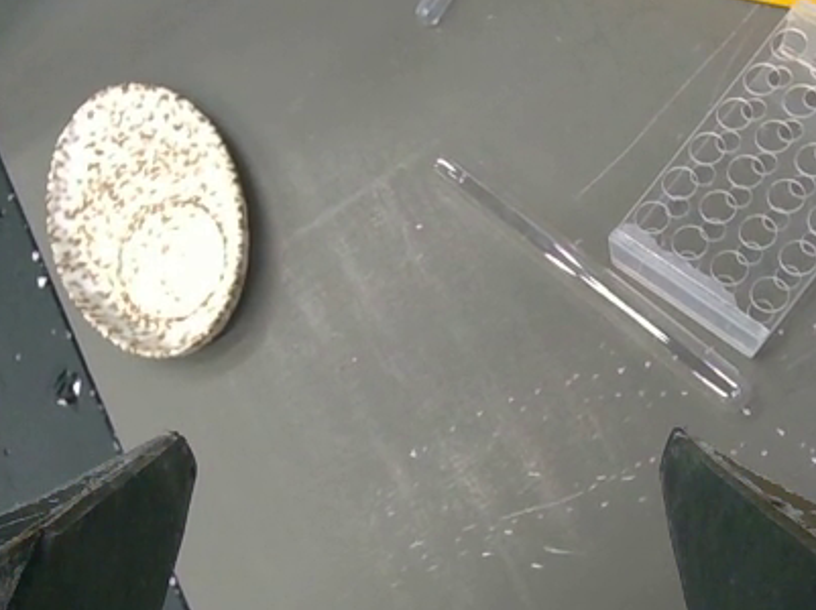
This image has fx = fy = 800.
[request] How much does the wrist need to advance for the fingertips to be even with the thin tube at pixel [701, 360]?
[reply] 14.0 centimeters
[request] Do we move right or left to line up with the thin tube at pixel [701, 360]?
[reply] Right
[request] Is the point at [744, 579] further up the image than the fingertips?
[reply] No
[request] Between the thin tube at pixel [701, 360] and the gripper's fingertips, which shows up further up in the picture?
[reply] The thin tube at pixel [701, 360]
